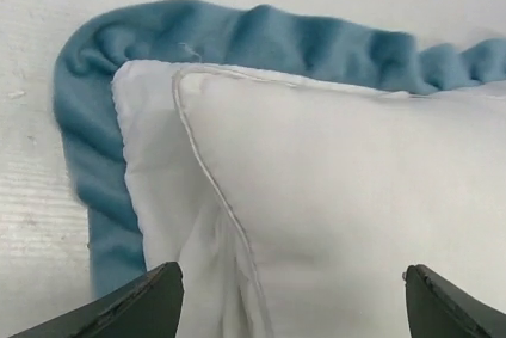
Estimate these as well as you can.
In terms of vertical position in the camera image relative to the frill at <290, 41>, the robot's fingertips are further down.
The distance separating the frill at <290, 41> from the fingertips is 9.7 in.
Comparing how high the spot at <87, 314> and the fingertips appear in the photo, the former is lower.
